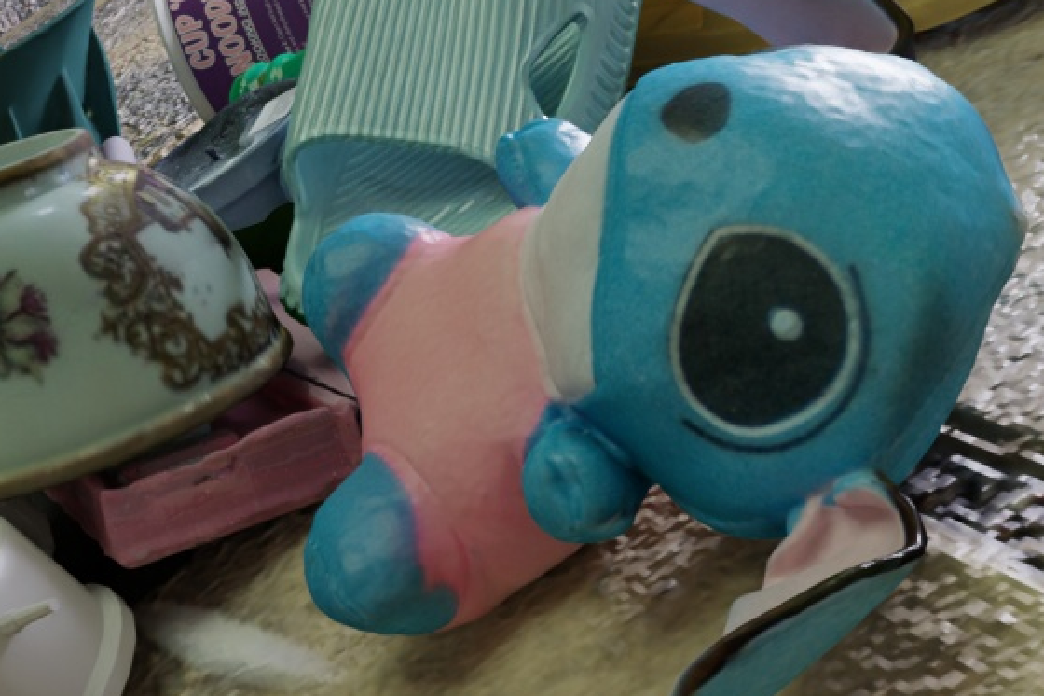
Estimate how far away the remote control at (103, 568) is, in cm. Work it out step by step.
Edge pixels: (35, 499), (190, 558)
Real size parallel to the image plane ≈ 6.1 cm
Size in pixels = √((190 − 35)² + (558 − 499)²) = 166 px
Focal length ≈ 1710 px
Depth = focal length × real size / size in pixels = 1710 × 6.1 / 166 = 62.8 cm
